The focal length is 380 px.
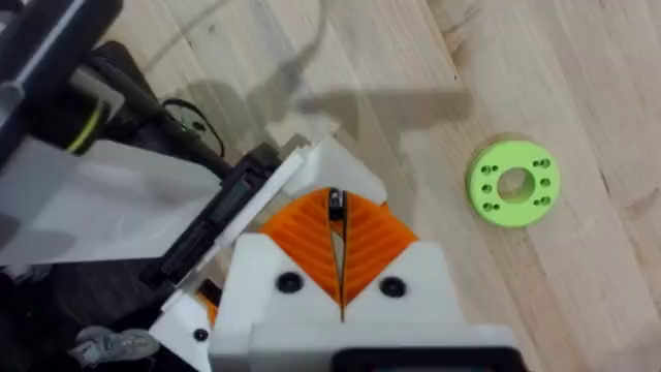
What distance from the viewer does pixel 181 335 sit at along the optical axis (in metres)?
0.247

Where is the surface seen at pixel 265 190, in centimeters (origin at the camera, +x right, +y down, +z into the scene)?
(-3.9, 0.6, 21.0)

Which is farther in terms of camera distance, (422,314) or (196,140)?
(196,140)

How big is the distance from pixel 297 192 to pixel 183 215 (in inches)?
2.49

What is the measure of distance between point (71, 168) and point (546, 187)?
1.290 feet

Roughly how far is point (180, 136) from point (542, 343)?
1.465ft

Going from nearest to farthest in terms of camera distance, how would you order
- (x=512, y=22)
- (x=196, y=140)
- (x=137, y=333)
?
(x=196, y=140)
(x=512, y=22)
(x=137, y=333)

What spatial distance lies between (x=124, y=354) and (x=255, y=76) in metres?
1.387

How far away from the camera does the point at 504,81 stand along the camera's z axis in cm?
38.0

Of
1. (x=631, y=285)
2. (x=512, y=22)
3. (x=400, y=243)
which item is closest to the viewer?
(x=400, y=243)

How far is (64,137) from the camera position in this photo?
0.110 m

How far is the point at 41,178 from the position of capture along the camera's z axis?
0.424ft

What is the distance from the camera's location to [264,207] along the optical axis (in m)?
0.219

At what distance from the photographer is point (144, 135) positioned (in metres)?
0.213

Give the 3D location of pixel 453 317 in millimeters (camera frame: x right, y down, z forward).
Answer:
(36, 41, 113)

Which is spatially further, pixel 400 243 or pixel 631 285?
pixel 631 285

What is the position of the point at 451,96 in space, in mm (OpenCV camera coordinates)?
(119, -86, 385)

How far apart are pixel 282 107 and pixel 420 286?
303 millimetres

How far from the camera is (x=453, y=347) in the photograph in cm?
10.0

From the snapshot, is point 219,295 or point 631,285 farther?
point 631,285

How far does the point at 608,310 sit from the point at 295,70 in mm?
434

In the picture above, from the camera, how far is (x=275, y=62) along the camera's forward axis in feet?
1.263

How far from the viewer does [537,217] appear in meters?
0.385
